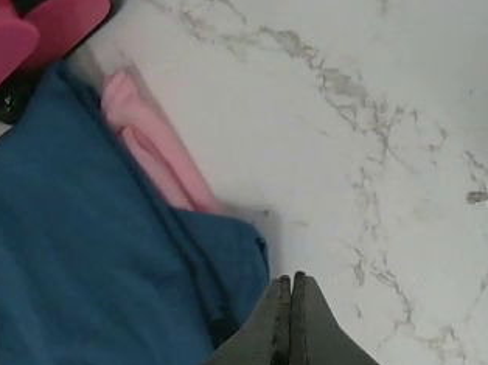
Would you say the pink cloth at [135, 118] is wider than 0.016 m? Answer yes or no. Answer: yes
How long would a straight line from the pink cloth at [135, 118] to the blue cloth at [94, 289] be? Use a full sentence. Answer: Between the pink cloth at [135, 118] and the blue cloth at [94, 289], the distance is 0.105 m.
Measure longest side of the pink cloth at [135, 118]. Use a full sentence. Answer: Tip to tip, the pink cloth at [135, 118] measures about 0.092 m.
Let me know the depth of the blue cloth at [94, 289]. Use a full sentence. Answer: Looking through the camera, the blue cloth at [94, 289] is about 0.362 m away.
